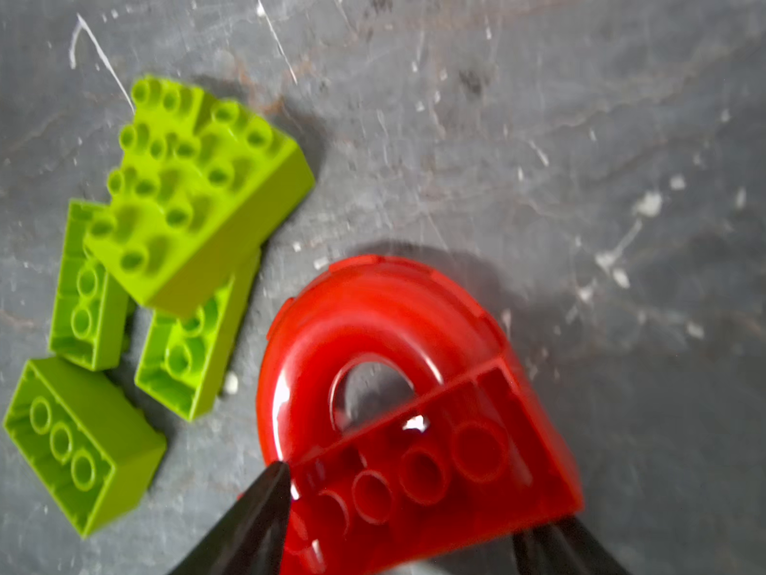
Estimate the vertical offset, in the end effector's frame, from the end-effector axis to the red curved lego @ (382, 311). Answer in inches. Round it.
Up by 2 inches
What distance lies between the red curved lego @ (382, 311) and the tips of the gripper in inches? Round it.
Around 2 inches
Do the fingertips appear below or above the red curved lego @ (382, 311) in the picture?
Below
